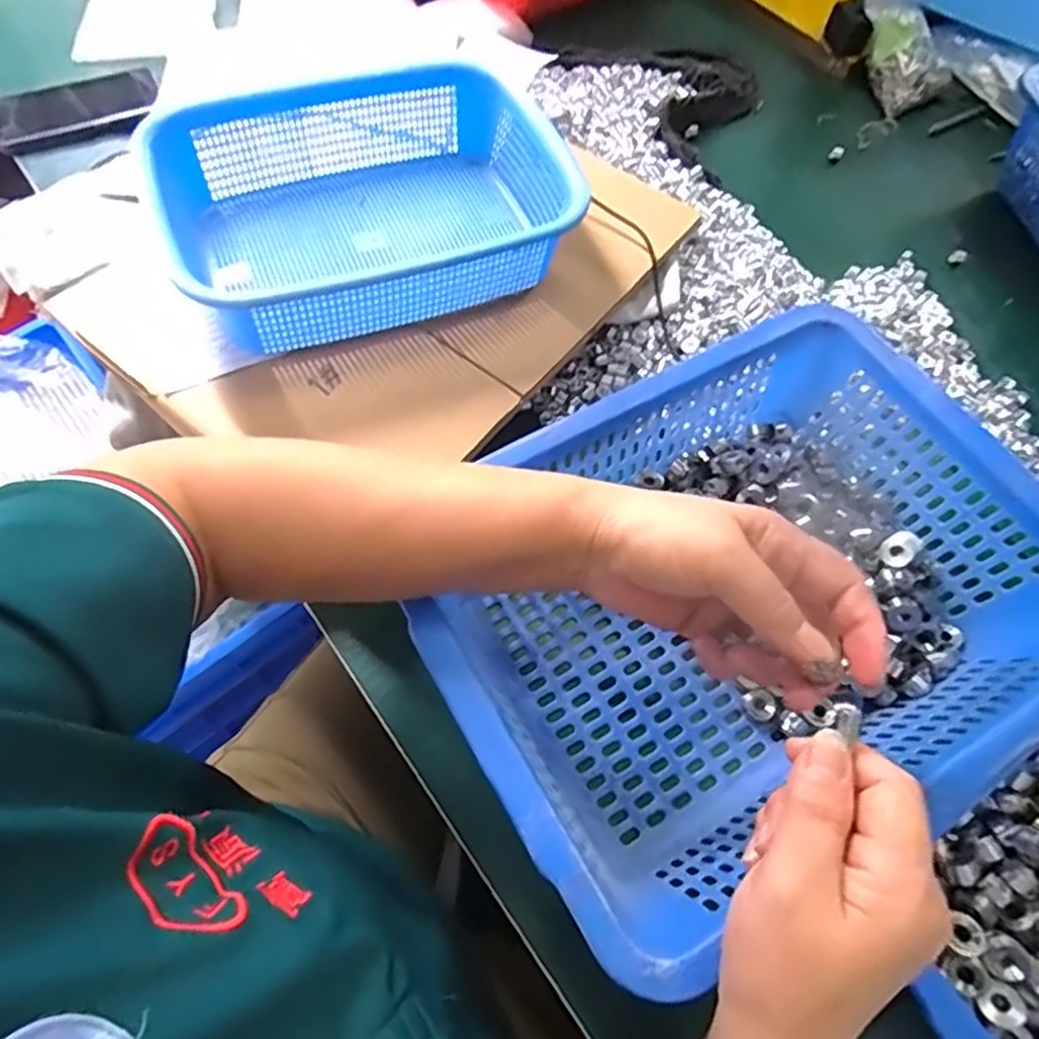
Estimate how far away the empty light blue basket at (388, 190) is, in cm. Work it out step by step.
Edges: (163, 245), (572, 155)
Physical span ~ 30.9 cm
Apparent span = sqrt((572 - 163)**2 + (245 - 155)**2) = 419 px
Focal length ~ 650 px
Depth = focal length * physical span / apparent span = 650 * 30.9 / 419 = 47.9 cm
